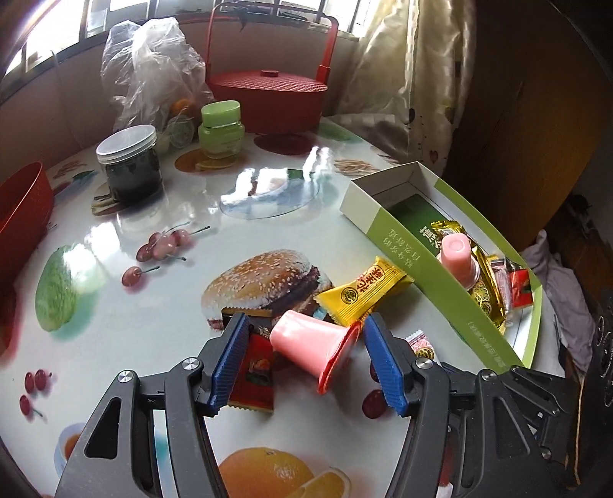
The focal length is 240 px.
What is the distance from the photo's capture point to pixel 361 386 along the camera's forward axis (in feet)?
0.43

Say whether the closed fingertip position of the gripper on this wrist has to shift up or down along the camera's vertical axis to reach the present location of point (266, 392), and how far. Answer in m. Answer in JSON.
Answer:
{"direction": "down", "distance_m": 0.040}

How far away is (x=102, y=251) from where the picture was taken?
15.0 centimetres

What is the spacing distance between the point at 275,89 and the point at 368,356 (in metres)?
0.34

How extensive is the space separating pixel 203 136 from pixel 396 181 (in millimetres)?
242

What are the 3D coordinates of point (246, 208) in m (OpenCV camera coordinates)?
(-0.054, -0.044, 0.210)

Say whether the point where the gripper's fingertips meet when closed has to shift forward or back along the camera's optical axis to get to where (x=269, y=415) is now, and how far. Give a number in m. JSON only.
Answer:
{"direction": "back", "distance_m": 0.018}

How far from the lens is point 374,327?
0.336 feet

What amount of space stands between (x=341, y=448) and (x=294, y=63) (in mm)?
688

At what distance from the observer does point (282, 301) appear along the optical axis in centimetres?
16.0

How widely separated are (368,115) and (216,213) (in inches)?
21.96

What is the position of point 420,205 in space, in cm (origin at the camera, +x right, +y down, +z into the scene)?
(14.5, -6.4, 26.4)

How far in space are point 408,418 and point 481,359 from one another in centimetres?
9.5

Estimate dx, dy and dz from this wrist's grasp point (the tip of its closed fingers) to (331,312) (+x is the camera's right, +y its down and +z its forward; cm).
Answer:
(1.8, 0.2, 1.9)

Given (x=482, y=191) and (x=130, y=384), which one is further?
(x=482, y=191)

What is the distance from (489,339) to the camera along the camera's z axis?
139 mm

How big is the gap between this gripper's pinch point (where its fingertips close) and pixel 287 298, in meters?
0.03

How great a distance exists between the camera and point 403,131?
538mm

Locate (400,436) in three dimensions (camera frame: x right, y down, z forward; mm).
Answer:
(63, 117, 111)

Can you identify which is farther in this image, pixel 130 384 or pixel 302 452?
pixel 302 452

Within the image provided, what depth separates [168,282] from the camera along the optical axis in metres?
0.15

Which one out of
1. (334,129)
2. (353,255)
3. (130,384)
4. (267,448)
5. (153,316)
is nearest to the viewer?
(130,384)

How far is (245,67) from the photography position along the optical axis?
0.37 meters

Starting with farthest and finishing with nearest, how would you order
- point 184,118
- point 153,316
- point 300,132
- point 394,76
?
point 394,76 > point 300,132 > point 184,118 > point 153,316

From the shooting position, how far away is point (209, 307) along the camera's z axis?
14.7 centimetres

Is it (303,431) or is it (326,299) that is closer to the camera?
(303,431)

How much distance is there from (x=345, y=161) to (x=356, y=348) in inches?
9.82
